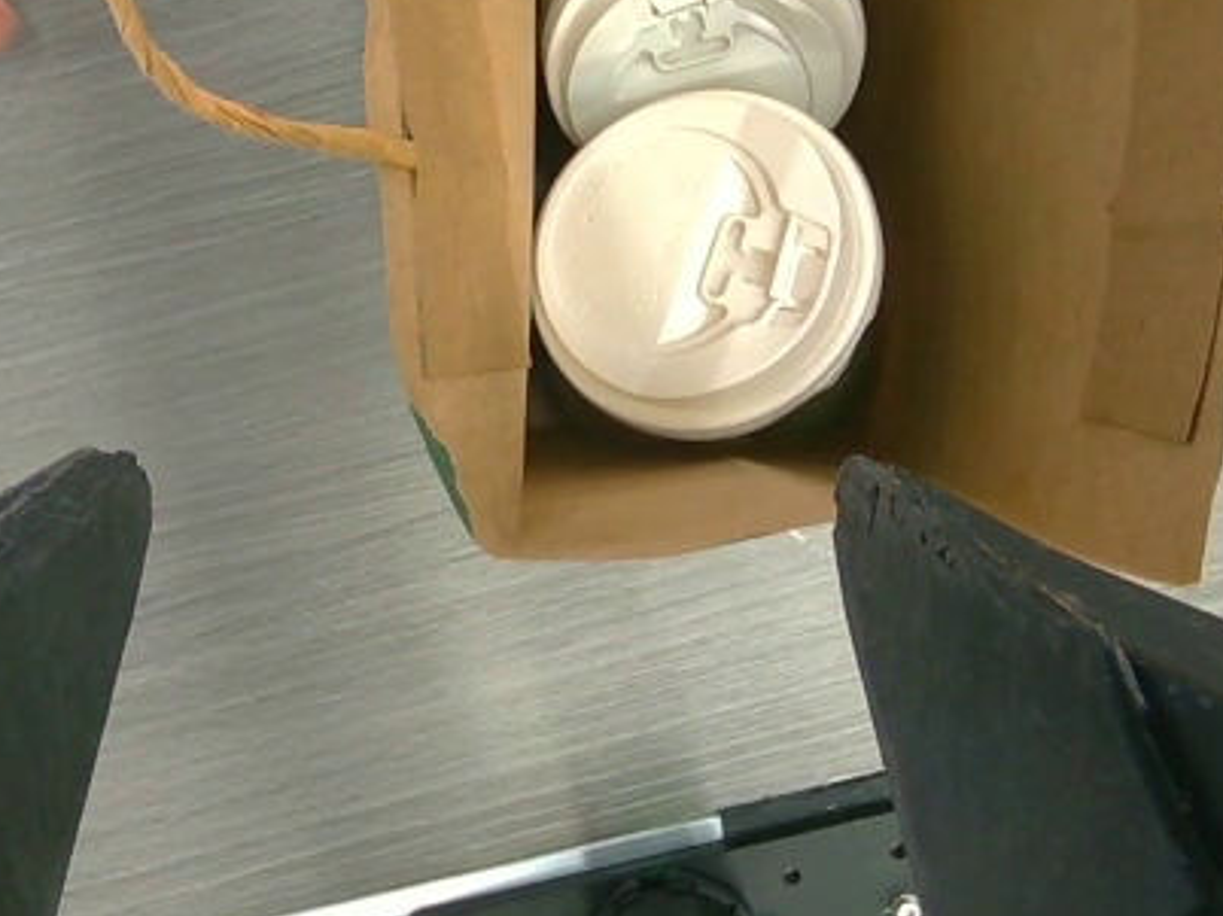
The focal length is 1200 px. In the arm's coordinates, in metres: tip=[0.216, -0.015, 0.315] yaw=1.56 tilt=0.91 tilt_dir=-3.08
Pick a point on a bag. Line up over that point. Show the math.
Bag: at (1069, 129)
Going straight down, the gripper lands at: (520, 441)
Gap right in the image ≈ 0.112 m
Gap up in the image ≈ 0.062 m
Image right, in the arm's axes = (cos(yaw), sin(yaw)) = (cos(1.56), sin(1.56)) = (0.011, 1.000)
Image up, in the arm's axes = (-sin(yaw), cos(yaw)) = (-1.000, 0.011)
Move = gap right * image right + gap up * image up = 0.112 * (0.011, 1.000) + 0.062 * (-1.000, 0.011) = (-0.061, 0.113) m
New position = tip + move = (0.216, -0.015) + (-0.061, 0.113) = (0.155, 0.098) m
Length of the move = sqrt((-0.061)^2 + 0.113^2) = 0.128 m
Lined up already (within 0.02 m)? 0.128 >= 0.02, so no
